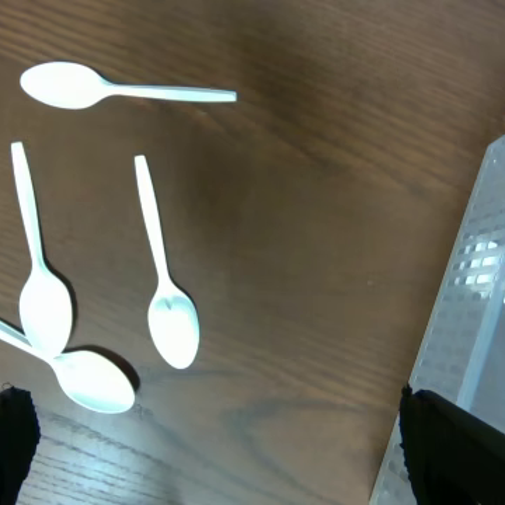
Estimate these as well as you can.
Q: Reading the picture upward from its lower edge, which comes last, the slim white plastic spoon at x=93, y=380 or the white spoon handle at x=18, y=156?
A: the white spoon handle
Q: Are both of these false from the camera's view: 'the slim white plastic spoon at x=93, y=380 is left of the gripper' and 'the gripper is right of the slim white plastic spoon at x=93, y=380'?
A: no
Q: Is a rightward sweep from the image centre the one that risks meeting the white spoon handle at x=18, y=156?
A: no
